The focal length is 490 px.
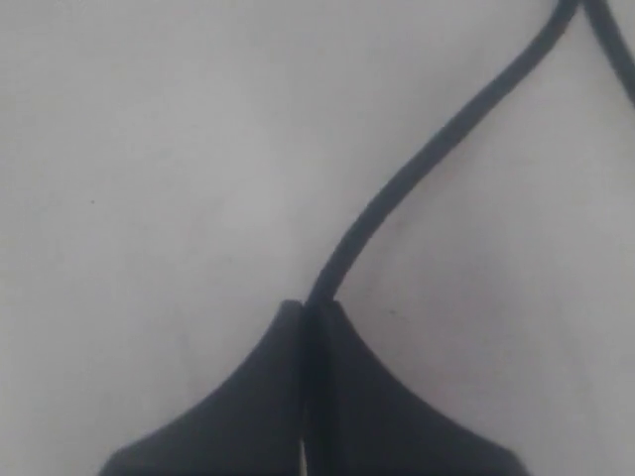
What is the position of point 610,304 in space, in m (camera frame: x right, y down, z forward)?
(0.104, 0.031, 0.174)

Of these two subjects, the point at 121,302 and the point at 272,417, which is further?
the point at 121,302

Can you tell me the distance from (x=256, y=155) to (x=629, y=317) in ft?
0.490

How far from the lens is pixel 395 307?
185 millimetres

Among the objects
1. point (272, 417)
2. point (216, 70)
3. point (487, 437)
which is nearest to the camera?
point (272, 417)

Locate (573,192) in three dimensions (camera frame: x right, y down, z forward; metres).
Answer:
(0.094, -0.008, 0.179)

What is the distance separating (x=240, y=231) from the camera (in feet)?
0.643

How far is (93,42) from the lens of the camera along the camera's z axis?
0.215 m

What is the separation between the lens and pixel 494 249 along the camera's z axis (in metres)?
0.182

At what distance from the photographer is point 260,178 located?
0.197 metres

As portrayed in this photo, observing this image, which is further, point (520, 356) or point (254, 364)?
point (520, 356)

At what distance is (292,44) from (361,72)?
0.032m

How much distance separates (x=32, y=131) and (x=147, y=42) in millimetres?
63

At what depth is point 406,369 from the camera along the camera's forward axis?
0.182 meters

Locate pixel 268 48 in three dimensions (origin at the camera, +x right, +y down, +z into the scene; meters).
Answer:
(-0.020, -0.070, 0.203)

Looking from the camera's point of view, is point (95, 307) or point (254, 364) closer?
point (254, 364)

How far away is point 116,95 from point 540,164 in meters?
0.173

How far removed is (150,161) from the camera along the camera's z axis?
204 millimetres

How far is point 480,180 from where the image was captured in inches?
7.27

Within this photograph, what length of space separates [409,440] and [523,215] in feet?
0.461

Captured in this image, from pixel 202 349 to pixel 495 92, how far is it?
151mm

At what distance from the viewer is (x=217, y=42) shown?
207 mm

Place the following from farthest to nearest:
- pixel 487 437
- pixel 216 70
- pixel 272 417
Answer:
pixel 216 70 → pixel 487 437 → pixel 272 417
